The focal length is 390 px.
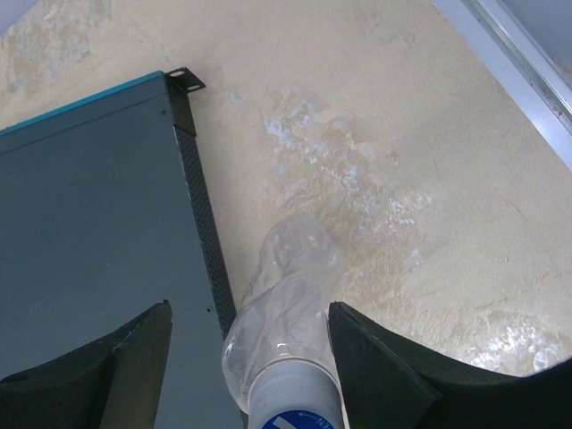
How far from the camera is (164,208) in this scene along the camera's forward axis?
0.959ft

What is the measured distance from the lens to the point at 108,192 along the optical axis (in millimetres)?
301

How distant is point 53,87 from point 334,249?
311mm

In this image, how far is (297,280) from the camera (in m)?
0.302

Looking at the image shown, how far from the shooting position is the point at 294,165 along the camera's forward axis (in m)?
0.322

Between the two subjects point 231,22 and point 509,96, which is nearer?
point 509,96

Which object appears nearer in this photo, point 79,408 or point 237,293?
point 79,408

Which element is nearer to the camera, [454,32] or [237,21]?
[454,32]

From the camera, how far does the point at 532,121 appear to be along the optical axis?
295mm

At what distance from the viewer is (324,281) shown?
31.1cm

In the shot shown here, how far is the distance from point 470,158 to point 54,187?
0.331 metres

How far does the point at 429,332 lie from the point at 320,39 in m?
0.247

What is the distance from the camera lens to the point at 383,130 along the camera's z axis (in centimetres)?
31.1

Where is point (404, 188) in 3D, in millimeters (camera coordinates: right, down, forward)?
(91, -20, 307)

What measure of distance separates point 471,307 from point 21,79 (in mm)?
458

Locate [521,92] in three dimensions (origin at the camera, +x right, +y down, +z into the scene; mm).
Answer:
(174, -90, 300)

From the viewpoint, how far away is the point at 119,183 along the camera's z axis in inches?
11.78
